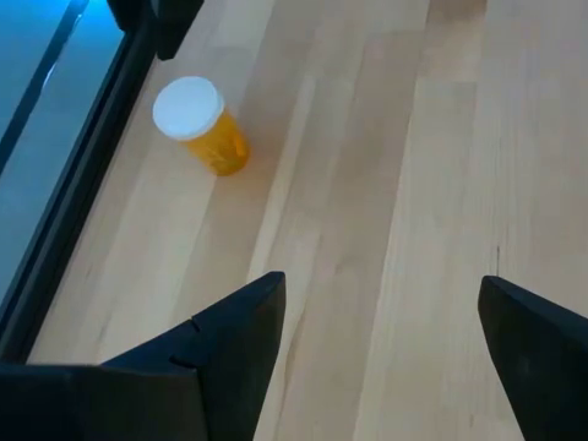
1. how far forward must the claw go to be level with the round white cap
About 17.3cm.
2. Check: the round white cap lies to the left of the end effector? Return a boolean.
True
